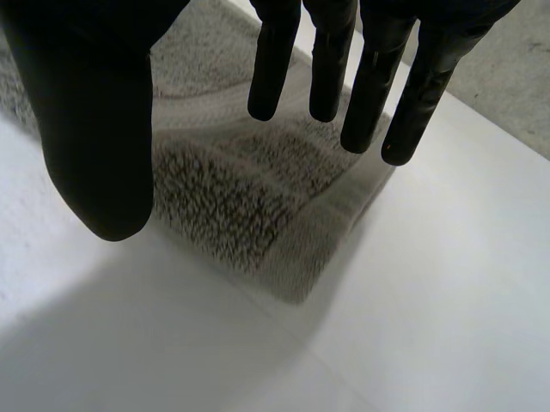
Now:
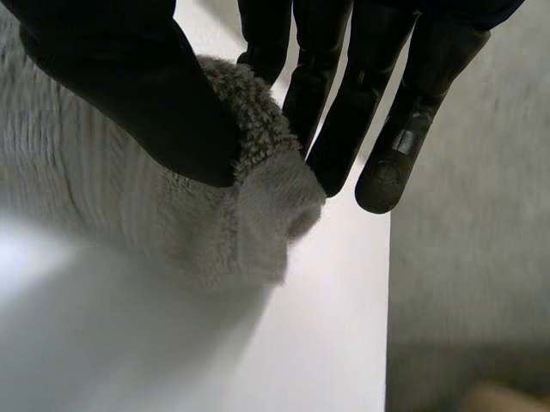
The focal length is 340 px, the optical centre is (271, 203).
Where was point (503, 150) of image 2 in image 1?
out of view
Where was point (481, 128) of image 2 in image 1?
out of view
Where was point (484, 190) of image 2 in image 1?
out of view
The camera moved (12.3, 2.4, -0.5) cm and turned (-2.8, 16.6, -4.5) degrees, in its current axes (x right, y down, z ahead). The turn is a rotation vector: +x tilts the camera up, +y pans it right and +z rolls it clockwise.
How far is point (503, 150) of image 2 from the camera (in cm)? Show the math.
Same point in image 1: out of view, so can't triangulate
Depth by eye ≈ 55.5 cm
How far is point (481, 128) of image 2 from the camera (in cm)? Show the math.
Same point in image 1: out of view, so can't triangulate
Depth by eye ≈ 55.8 cm
